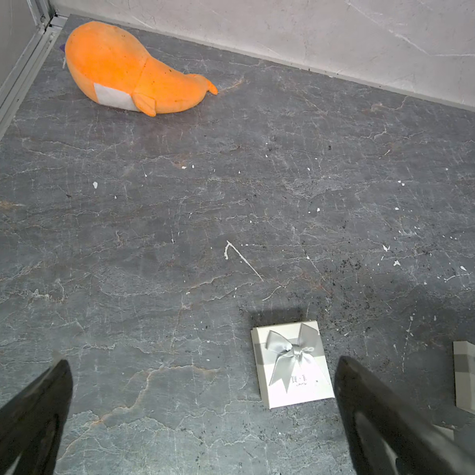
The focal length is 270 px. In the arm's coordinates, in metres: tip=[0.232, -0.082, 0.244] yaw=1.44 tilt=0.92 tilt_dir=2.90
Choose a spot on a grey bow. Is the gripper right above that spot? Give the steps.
Grey bow: at (293, 353)
Where the gripper would land: (175, 366)
Offset right in the image ~ 0.127 m
Offset up in the image ~ 0.013 m
Image right, in the arm's axes = (cos(yaw), sin(yaw)) = (cos(1.44), sin(1.44)) = (0.130, 0.991)
Image up, in the arm's axes = (-sin(yaw), cos(yaw)) = (-0.991, 0.130)
Move = offset right * image right + offset up * image up = 0.127 * (0.130, 0.991) + 0.013 * (-0.991, 0.130) = (0.004, 0.128) m
Target = tip + move = (0.232, -0.082) + (0.004, 0.128) = (0.236, 0.046) m
Length of the move = sqrt(0.004**2 + 0.128**2) = 0.128 m
Lined up (within 0.02 m)? 0.128 >= 0.02, so no
